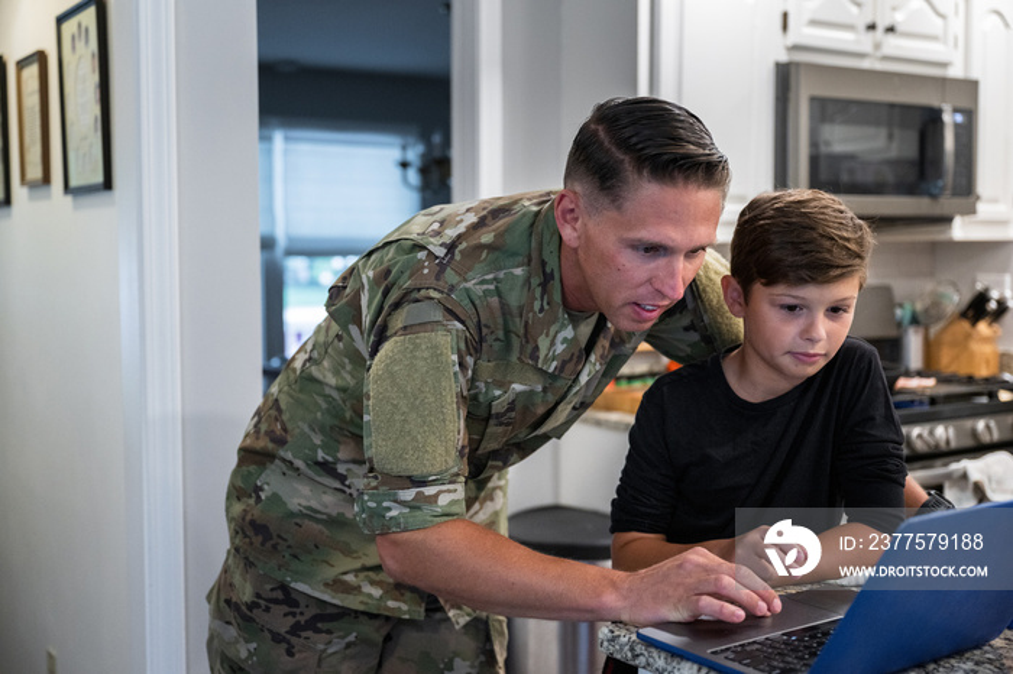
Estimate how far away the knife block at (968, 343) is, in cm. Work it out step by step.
Edge pixels: (927, 351), (999, 351)
Real size ~ 25.3 cm
Size in the image = 999 - 927 = 72 px
Focal length ~ 1020 px
Distance = focal length * real size / size in the image = 1020 * 25.3 / 72 = 358.4 cm
